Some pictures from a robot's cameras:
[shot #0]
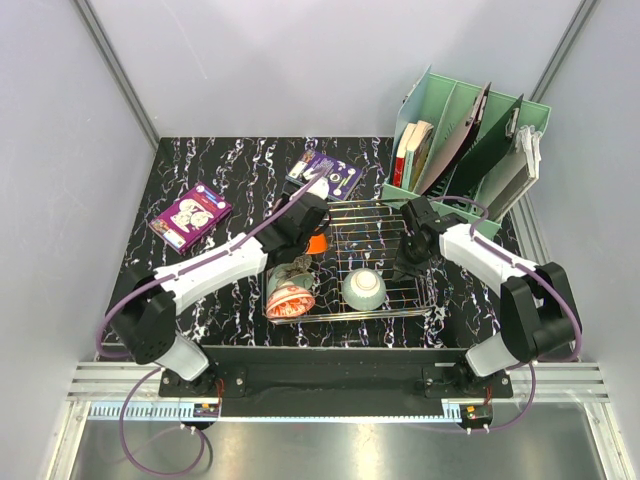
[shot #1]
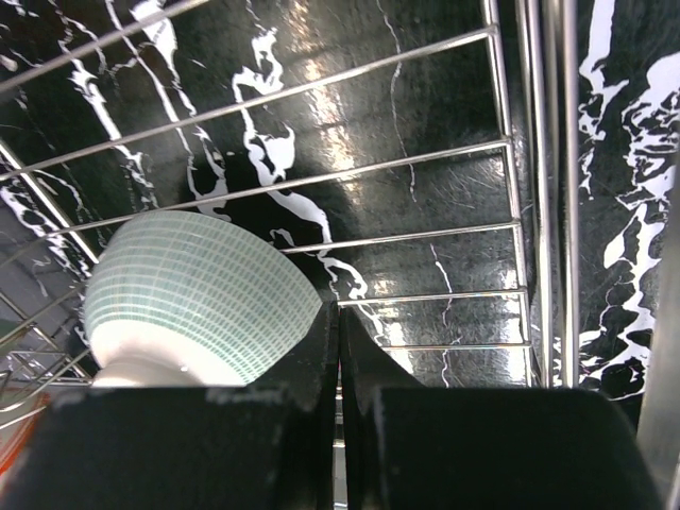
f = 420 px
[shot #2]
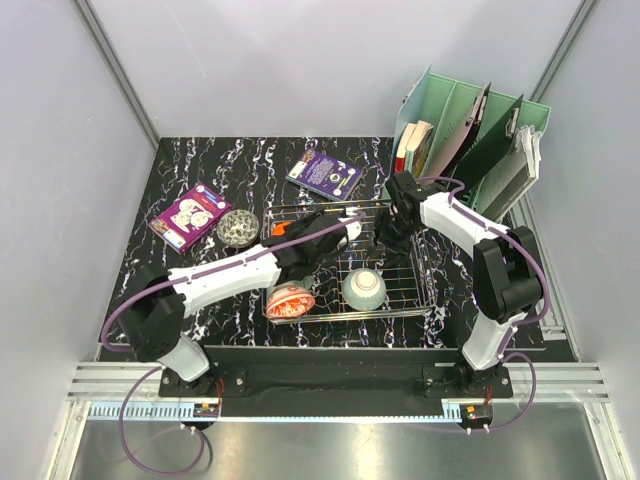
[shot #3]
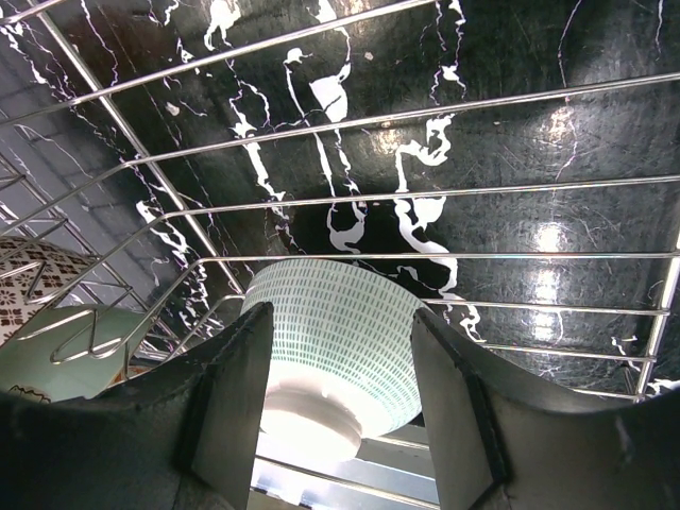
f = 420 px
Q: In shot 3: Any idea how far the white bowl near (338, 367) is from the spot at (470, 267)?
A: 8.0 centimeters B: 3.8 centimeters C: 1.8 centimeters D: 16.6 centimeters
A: A
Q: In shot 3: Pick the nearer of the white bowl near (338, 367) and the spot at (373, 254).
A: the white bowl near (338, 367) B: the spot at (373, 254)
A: A
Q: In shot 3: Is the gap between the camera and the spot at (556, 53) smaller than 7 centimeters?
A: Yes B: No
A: B
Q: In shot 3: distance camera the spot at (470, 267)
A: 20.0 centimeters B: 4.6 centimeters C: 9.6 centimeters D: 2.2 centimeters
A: A
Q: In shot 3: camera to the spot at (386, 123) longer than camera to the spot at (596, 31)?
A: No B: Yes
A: B
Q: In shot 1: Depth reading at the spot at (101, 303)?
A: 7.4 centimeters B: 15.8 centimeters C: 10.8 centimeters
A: B
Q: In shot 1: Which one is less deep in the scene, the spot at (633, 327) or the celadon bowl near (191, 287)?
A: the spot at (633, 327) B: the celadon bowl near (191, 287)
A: B
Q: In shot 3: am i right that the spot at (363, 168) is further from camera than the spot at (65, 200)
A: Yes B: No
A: B
